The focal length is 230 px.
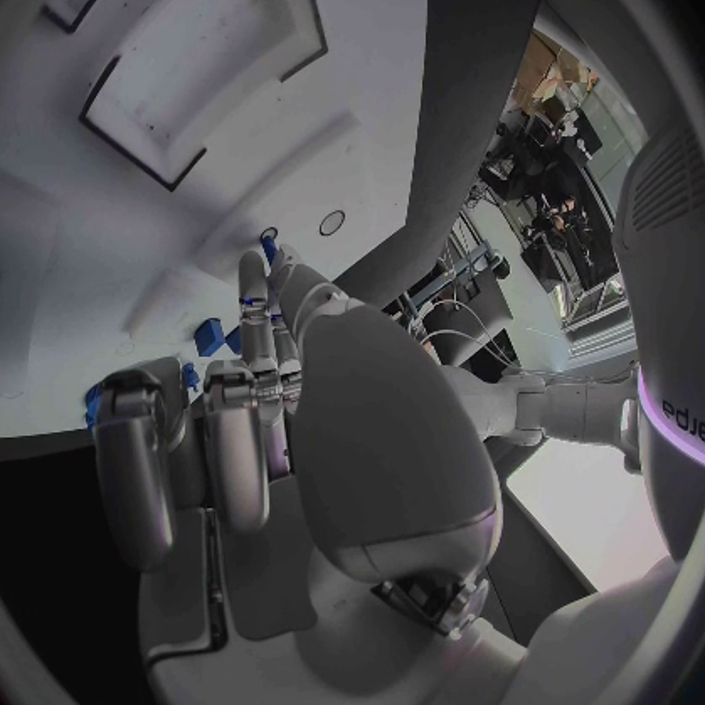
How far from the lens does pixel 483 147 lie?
19.8cm

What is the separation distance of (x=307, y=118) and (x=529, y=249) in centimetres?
316.3

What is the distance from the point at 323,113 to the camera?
0.270 ft

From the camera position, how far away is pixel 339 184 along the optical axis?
0.422 feet

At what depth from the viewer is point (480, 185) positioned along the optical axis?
7.243ft

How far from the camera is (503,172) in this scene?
6.448ft

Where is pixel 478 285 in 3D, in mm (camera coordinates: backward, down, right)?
(-1403, -357, 872)

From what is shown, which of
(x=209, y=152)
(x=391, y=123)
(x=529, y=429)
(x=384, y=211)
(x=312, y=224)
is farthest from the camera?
(x=529, y=429)

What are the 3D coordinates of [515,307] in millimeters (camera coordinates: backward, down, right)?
(-2577, -450, 2184)

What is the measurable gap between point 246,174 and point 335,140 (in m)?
0.049

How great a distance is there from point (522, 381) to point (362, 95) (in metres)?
0.457

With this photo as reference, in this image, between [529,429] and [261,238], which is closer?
[261,238]

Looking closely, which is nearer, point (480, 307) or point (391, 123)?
point (391, 123)

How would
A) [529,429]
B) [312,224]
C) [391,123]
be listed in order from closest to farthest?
[391,123] < [312,224] < [529,429]

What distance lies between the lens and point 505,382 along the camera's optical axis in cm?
38.5

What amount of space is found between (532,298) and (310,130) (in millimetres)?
3365

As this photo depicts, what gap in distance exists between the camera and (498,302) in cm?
136.5

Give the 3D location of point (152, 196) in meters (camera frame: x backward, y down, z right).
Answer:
(-0.061, -0.052, -0.082)

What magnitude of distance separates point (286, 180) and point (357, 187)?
59 millimetres

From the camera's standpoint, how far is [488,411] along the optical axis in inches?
12.49

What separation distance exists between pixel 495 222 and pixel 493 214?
90mm

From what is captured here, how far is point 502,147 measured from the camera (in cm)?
181.8
